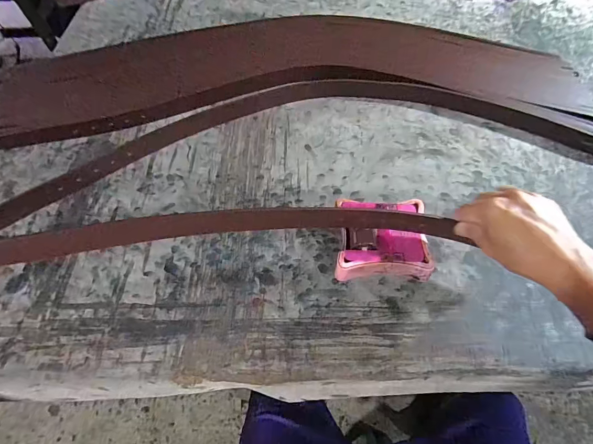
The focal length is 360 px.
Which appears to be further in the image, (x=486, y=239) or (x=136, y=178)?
(x=136, y=178)

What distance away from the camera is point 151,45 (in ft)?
2.35

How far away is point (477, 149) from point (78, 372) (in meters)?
0.61

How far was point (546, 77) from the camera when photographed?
608mm

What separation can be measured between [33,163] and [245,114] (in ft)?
1.06

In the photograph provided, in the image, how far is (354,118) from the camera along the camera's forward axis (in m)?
0.60

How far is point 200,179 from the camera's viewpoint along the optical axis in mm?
539

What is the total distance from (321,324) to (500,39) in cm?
68.4

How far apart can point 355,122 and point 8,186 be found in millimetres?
529

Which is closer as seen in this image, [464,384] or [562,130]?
[464,384]

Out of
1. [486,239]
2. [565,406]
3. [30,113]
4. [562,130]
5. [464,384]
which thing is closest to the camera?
[486,239]

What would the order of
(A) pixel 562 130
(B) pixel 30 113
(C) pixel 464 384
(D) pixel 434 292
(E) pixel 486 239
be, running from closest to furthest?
(E) pixel 486 239 < (C) pixel 464 384 < (D) pixel 434 292 < (A) pixel 562 130 < (B) pixel 30 113

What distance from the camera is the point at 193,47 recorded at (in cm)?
74.1

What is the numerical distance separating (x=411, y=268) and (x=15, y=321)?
462 millimetres

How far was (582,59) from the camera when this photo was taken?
0.65m

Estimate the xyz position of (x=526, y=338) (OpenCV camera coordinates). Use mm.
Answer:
(267, 136, 397)

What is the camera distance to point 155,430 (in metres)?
1.06

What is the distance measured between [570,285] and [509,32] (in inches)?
25.18

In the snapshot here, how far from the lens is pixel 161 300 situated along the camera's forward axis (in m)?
0.44

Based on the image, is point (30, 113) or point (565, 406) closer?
point (30, 113)

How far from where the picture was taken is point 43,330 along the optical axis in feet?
1.39

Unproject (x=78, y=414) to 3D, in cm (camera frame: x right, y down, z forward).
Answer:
(-64.7, 57.6, 110.6)

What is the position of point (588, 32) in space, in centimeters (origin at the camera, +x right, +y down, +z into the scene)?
(59.6, -38.7, 69.1)
